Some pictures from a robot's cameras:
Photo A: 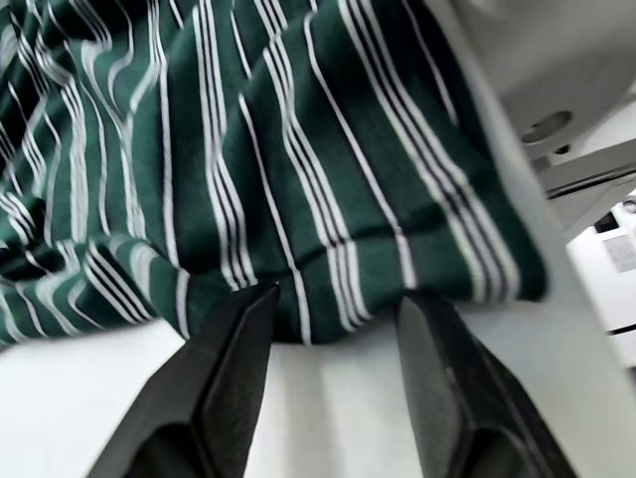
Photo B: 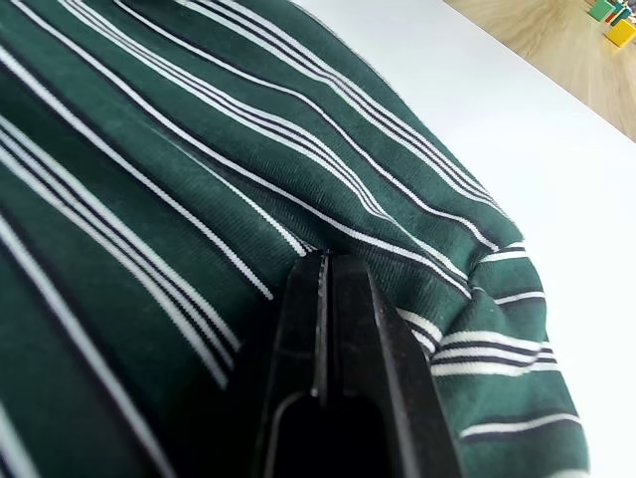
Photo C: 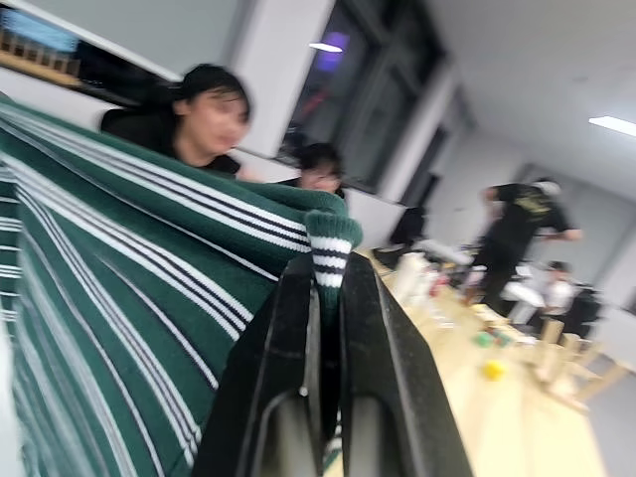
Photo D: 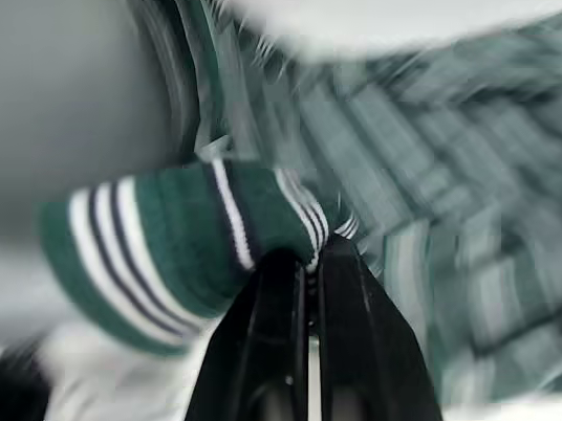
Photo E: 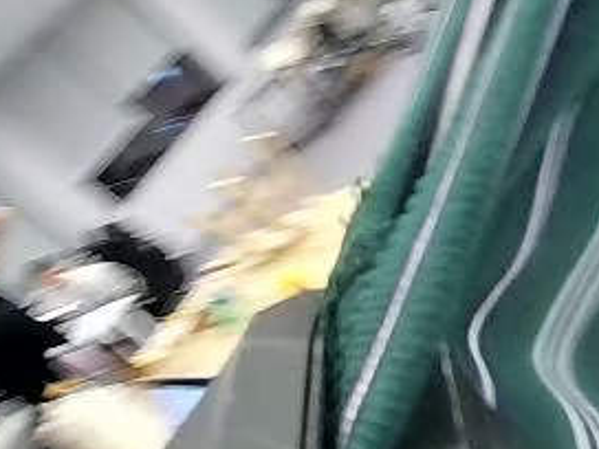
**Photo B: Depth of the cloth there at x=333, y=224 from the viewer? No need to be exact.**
0.09 m

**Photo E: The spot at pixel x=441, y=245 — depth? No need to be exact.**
0.07 m

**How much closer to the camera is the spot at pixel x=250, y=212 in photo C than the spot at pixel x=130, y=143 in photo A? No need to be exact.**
0.04 m

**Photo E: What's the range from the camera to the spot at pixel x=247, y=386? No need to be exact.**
0.07 m

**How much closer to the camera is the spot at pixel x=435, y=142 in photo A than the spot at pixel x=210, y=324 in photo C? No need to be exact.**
0.02 m

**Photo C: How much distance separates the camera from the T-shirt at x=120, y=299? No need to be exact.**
0.15 m

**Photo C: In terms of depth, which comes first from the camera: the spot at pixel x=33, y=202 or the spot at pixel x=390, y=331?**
The spot at pixel x=390, y=331

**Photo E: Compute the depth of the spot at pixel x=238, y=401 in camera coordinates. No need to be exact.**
0.07 m

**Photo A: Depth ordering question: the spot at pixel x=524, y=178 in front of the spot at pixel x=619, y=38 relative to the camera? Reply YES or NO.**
YES

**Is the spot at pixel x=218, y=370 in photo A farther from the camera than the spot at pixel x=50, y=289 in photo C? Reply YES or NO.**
NO

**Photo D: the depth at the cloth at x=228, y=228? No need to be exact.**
0.07 m

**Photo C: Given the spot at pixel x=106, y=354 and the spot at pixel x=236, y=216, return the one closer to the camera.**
The spot at pixel x=236, y=216

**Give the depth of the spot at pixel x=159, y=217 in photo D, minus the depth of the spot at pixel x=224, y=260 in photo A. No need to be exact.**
-0.04 m

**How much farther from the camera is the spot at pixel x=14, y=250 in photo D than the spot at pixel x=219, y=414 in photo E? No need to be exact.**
0.09 m

